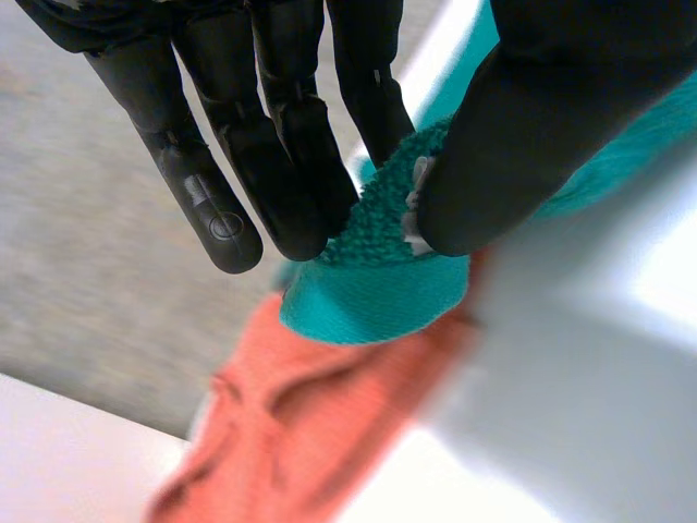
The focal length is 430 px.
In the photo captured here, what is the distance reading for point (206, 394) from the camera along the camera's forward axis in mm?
616

